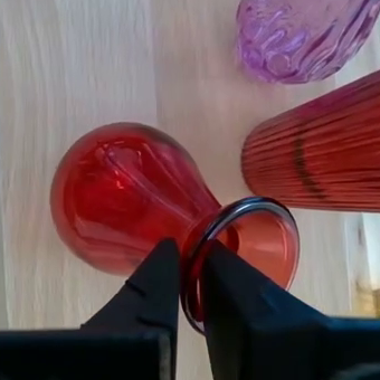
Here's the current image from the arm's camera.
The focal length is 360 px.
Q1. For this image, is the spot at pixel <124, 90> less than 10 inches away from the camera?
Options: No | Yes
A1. Yes

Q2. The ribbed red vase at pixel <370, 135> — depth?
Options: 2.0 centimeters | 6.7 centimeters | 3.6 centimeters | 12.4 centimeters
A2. 12.4 centimeters

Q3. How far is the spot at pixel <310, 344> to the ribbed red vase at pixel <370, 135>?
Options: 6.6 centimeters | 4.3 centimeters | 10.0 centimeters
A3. 10.0 centimeters

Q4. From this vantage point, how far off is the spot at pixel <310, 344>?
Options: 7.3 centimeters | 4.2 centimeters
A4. 4.2 centimeters

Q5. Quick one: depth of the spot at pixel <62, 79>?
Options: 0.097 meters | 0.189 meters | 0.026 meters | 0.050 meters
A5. 0.189 meters

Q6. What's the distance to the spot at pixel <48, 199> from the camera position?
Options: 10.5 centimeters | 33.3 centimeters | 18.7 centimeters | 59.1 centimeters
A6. 18.7 centimeters

